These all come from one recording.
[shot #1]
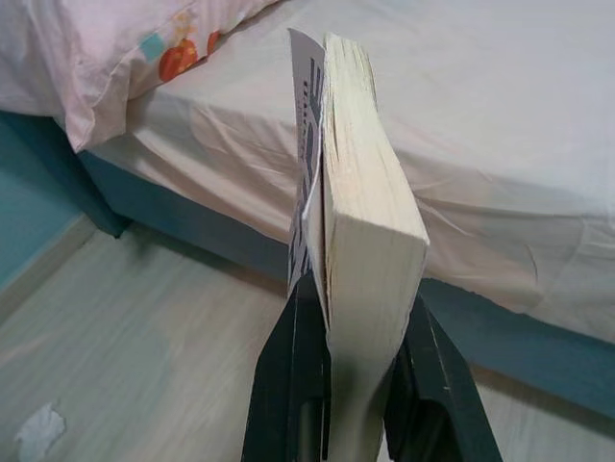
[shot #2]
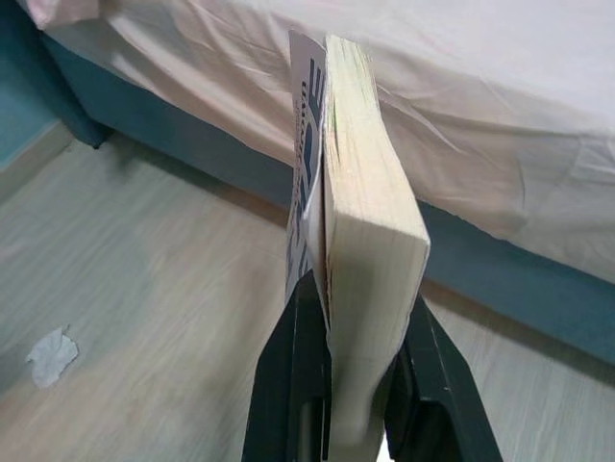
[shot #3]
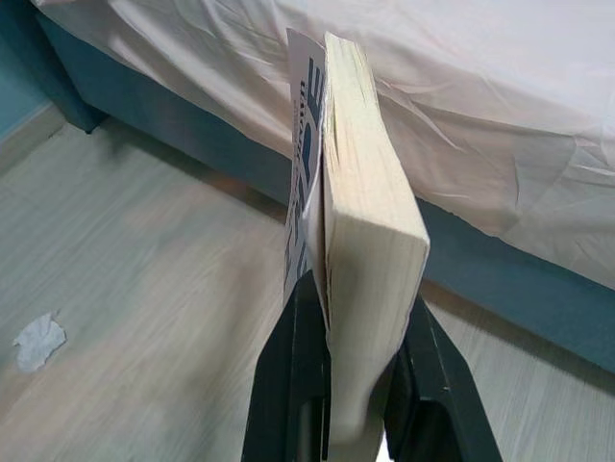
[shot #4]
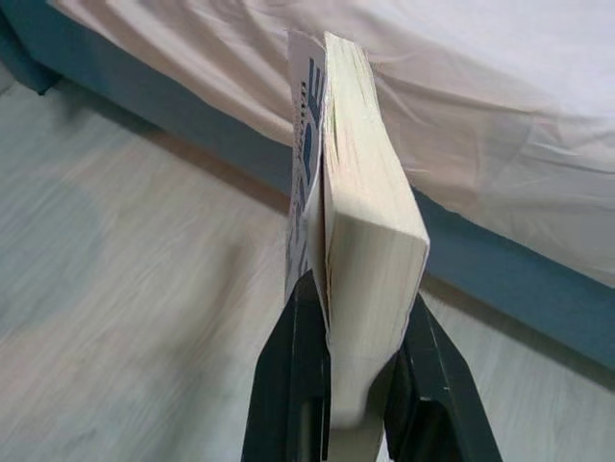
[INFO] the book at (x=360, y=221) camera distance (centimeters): 6.3
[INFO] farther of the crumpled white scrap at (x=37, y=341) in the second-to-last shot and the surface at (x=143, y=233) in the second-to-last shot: surface at (x=143, y=233) in the second-to-last shot
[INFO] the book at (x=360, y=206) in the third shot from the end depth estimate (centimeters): 6.5
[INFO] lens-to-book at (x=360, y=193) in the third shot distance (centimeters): 7.0
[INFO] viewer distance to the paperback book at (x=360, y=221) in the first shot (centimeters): 6.3
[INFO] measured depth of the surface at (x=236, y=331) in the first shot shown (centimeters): 80.9
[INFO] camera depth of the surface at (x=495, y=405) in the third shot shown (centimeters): 64.8
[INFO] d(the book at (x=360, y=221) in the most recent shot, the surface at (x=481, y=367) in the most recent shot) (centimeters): 73.4
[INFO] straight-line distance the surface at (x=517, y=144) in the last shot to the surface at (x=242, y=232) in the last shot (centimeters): 51.9
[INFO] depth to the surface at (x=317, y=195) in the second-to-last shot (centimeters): 8.0
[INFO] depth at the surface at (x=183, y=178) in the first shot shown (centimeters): 58.3
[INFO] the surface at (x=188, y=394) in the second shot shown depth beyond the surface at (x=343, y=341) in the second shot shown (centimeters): 58.5
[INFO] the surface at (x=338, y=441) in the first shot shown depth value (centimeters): 8.1
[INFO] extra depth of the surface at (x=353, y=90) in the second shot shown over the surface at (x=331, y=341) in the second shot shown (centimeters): 4.2
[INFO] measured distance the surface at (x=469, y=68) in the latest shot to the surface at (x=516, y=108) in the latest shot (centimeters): 5.5
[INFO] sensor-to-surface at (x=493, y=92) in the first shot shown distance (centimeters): 48.8
